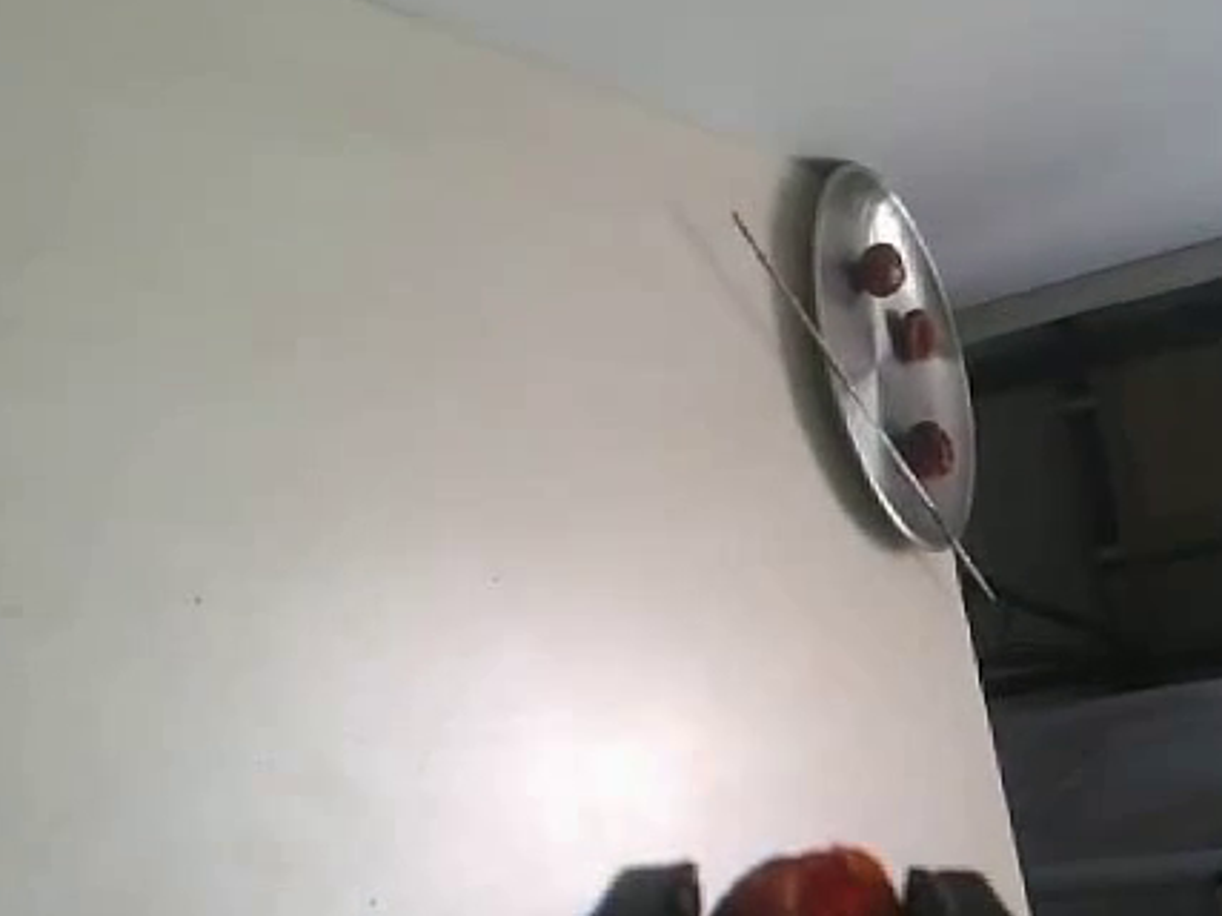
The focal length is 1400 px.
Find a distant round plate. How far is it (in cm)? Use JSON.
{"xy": [888, 402], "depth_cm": 74.8}
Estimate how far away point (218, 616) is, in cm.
32.1
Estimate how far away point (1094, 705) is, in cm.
229.4
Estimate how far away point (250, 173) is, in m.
0.356
